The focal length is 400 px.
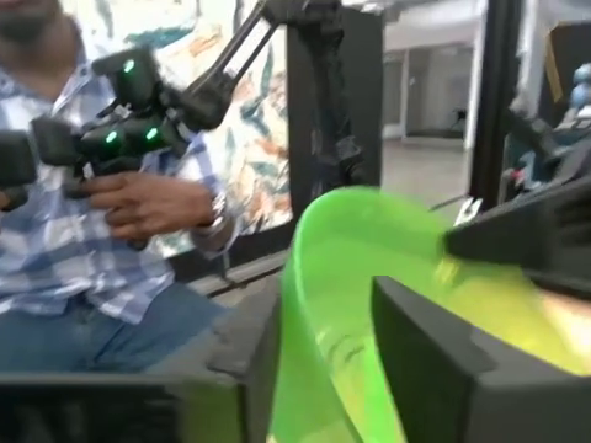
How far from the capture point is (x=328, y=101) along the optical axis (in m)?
0.613

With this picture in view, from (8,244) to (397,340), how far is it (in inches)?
30.35

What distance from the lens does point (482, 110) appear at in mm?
511

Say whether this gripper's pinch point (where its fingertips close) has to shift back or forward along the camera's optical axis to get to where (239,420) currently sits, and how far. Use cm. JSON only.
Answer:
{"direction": "back", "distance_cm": 5.3}

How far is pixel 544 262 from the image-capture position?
0.154 meters

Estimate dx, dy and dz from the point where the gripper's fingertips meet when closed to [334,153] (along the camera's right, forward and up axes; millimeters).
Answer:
(54, 534, 129)

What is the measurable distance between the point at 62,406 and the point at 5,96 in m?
0.694

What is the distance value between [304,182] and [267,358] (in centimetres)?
267.3

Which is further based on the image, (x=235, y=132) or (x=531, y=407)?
(x=235, y=132)

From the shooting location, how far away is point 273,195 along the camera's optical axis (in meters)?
2.621

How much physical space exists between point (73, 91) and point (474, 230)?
0.619 m

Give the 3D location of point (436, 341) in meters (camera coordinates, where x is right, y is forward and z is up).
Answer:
(0.024, 0.069, -0.021)

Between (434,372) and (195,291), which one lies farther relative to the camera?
(195,291)

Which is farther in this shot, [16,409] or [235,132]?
[235,132]

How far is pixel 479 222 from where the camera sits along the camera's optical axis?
0.165 m

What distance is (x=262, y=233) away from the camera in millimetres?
2628

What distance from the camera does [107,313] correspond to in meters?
0.756

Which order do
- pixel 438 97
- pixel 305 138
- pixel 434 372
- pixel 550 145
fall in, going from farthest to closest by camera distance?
pixel 438 97
pixel 305 138
pixel 550 145
pixel 434 372

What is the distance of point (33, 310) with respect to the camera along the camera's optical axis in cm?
72.1

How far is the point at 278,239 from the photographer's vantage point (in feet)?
8.902

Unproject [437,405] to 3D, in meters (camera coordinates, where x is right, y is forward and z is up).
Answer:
(0.025, 0.069, -0.032)

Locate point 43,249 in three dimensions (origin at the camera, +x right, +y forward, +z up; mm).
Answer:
(-435, 674, -48)

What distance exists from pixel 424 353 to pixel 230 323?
37 mm

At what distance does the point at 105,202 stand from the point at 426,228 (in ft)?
1.337

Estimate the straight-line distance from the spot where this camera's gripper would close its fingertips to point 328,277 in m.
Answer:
0.039

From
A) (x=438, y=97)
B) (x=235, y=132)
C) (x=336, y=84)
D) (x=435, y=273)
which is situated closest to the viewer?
(x=435, y=273)

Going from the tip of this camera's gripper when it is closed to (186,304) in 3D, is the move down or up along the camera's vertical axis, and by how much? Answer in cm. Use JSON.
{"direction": "down", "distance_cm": 13.8}
